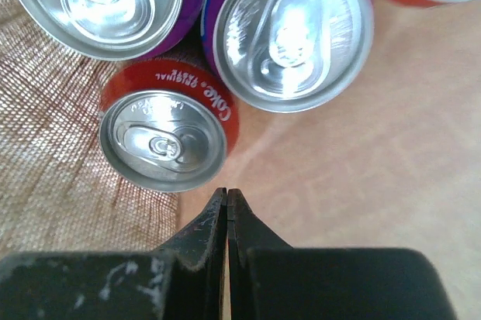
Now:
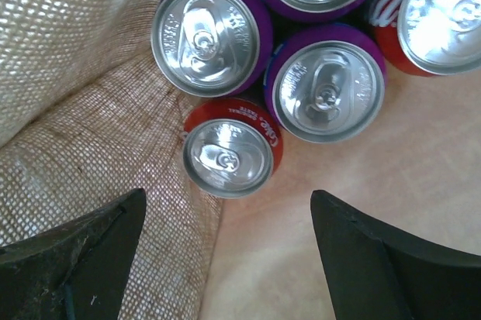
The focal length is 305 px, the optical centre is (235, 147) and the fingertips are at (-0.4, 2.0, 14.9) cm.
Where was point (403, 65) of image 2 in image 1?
out of view
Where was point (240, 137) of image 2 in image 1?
[177, 113]
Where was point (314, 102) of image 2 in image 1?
[274, 56]
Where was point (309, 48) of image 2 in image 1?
out of view
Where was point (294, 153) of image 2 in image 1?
[255, 123]
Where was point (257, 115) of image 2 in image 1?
[197, 80]
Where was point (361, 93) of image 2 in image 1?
[339, 37]
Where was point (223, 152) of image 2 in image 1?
[156, 135]
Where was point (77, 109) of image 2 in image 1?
out of view
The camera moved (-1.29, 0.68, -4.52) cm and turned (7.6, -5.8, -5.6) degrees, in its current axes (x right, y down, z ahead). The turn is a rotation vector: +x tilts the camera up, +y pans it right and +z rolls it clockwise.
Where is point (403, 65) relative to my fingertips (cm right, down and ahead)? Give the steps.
Same point in image 1: out of view, so can't triangulate
Depth by eye ≈ 14.8 cm
Right of the camera = (x - centre x) * depth / focal length = (403 - 235) * 14.8 / 305 = 8.2 cm
Down from the camera = (y - centre y) * depth / focal length = (65 - 147) * 14.8 / 305 = -4.0 cm
From the fingertips = (right, down, depth) - fingertips = (8.2, -4.0, 14.8) - (-0.4, 2.0, 14.9) = (8.6, -6.0, -0.1) cm
Between the fingers? no
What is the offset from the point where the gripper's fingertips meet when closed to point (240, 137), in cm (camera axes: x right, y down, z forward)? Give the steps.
Same point in image 1: (177, 113)
Lens distortion: small
With the camera's turn undone = (177, 113) rotated by (-7.6, 5.8, 5.6) degrees = (210, 150)
Shift in x = 210 - 240 = -30 px
Pixels from centre = 210 - 235 = -25 px
Depth = (focal length * move right - pixels from centre * move ahead) / shift = (305 * (-1.29) - (-25) * (-4.52)) / (-30) = (-393.45 - 113) / (-30) = -506.45 / (-30) = 16.9 cm
Right of the camera = (x - centre x) * depth / focal length = (240 - 235) * 16.9 / 305 = 0.3 cm
Down from the camera = (y - centre y) * depth / focal length = (137 - 147) * 16.9 / 305 = -0.6 cm
From the fingertips = (right, down, depth) - fingertips = (0.3, -0.6, 16.9) - (-0.4, 2.0, 14.9) = (0.7, -2.6, 2.0) cm
Between the fingers? no
